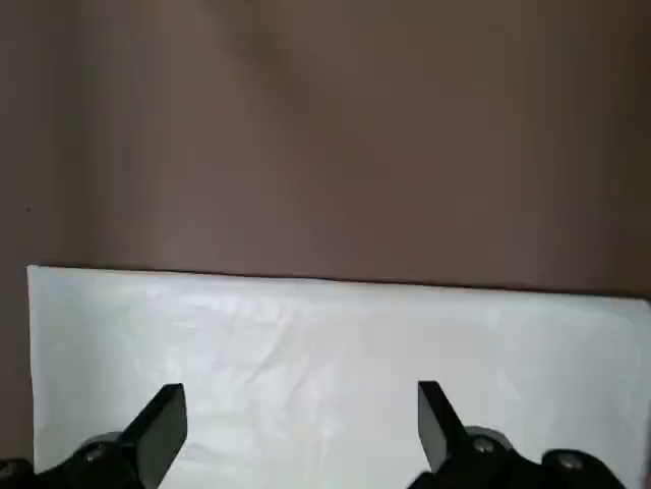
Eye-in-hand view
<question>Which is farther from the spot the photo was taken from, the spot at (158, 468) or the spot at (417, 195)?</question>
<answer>spot at (417, 195)</answer>
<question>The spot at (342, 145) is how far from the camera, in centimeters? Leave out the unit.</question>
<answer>42.0</answer>
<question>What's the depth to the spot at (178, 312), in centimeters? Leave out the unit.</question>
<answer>46.1</answer>
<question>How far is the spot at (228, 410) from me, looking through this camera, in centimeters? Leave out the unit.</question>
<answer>46.7</answer>
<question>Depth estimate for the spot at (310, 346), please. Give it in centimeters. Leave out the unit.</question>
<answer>44.6</answer>
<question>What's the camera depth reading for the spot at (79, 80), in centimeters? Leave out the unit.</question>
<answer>45.1</answer>
